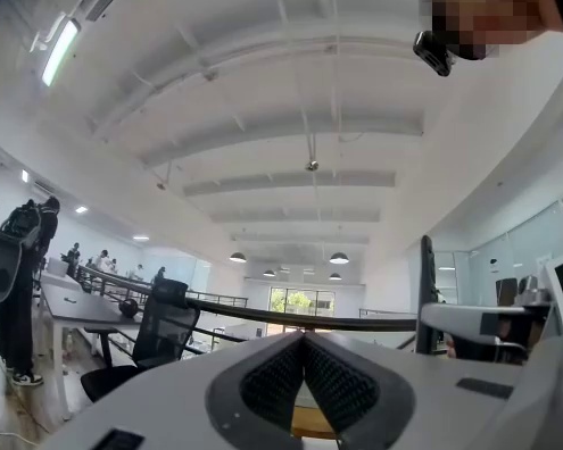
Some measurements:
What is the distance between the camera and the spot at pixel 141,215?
Around 482 centimeters.
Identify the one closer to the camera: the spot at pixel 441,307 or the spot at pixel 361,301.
The spot at pixel 441,307.
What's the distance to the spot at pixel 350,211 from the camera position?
Around 493 centimeters.
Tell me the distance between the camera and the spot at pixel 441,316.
Around 10 centimeters.
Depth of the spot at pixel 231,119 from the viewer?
Around 273 centimeters.
